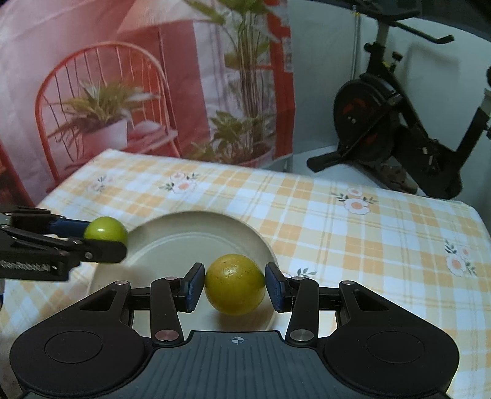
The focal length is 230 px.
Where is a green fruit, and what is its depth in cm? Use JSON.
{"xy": [108, 229], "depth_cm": 18.1}
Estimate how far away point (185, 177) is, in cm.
38.7
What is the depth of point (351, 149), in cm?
116.2
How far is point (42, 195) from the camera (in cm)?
52.4
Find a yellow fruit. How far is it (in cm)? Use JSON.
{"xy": [234, 280], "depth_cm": 13.3}
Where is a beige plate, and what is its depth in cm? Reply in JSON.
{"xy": [166, 245], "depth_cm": 26.1}
